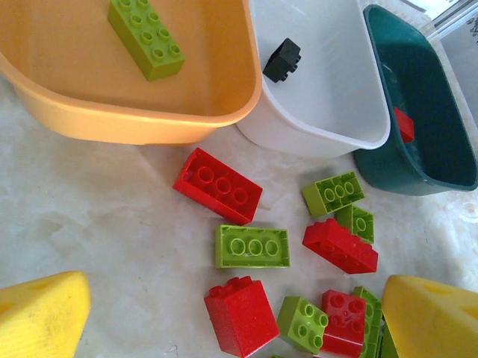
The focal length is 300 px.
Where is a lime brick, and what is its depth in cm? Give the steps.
Pixel: (302, 322)
Edge pixels: (279, 316), (323, 331)
Span in the image = √((323 - 279)² + (331 - 316)²) = 46 px
Real span ≈ 3.6 cm
Distance from the camera = focal length × real span / span in the image = 300 × 3.6 / 46 = 23.5 cm
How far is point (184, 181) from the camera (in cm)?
20.9
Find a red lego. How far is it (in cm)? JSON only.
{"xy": [244, 324], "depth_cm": 18.8}
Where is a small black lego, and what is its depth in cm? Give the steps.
Pixel: (282, 61)
Edge pixels: (269, 78), (297, 46)
Span in the image = √((297 - 269)² + (78 - 46)²) = 43 px
Real span ≈ 4.3 cm
Distance from the camera = focal length × real span / span in the image = 300 × 4.3 / 43 = 30.0 cm
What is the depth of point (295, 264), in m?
0.261
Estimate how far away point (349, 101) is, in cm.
33.2
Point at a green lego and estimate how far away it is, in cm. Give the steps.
Pixel: (150, 44)
Edge pixels: (126, 48), (162, 24)
Span in the image = √((162 - 126)² + (48 - 24)²) = 43 px
Real span ≈ 3.6 cm
Distance from the camera = focal length × real span / span in the image = 300 × 3.6 / 43 = 25.1 cm
